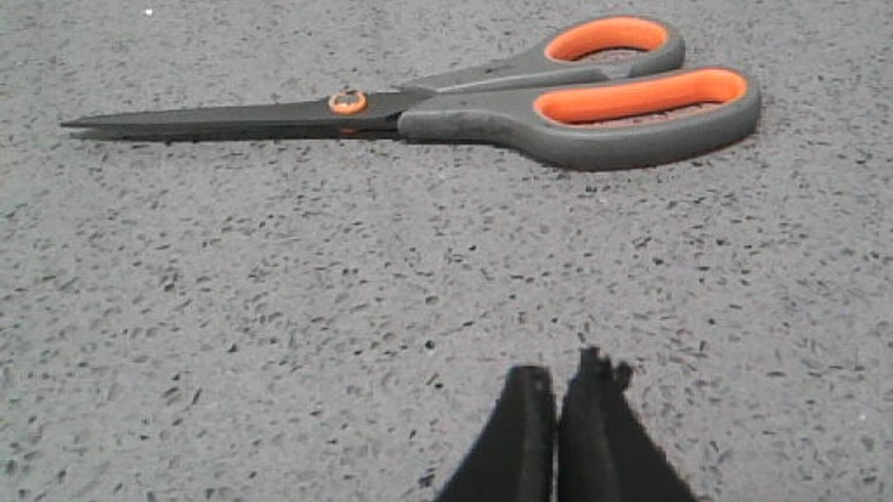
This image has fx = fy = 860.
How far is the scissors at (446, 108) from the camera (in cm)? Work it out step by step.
Real size ~ 18.1 cm
Edges: (143, 139), (747, 79)
Apparent size = sqrt((747 - 143)**2 + (139 - 79)**2) = 607 px
Depth = focal length * real size / apparent size = 860 * 18.1 / 607 = 25.6 cm
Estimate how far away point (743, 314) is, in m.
0.193
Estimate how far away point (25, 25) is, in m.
0.320
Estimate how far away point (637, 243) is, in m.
0.214
